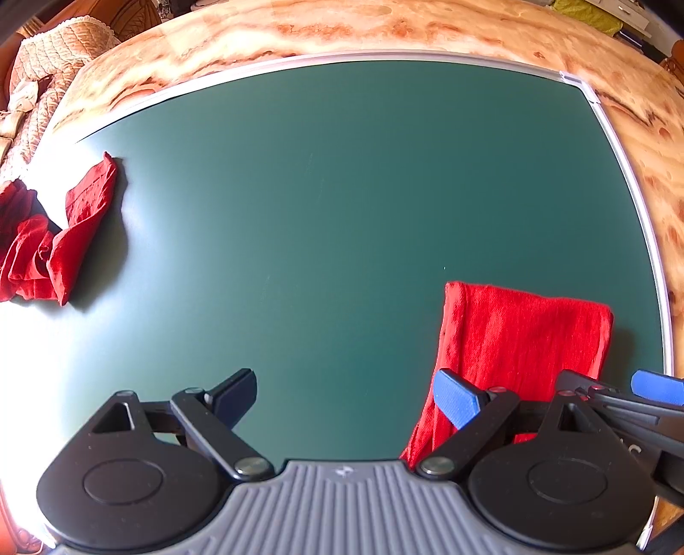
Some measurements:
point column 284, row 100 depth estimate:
25.8 centimetres
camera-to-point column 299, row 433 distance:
20.1 centimetres
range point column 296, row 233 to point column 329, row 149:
8.2 centimetres
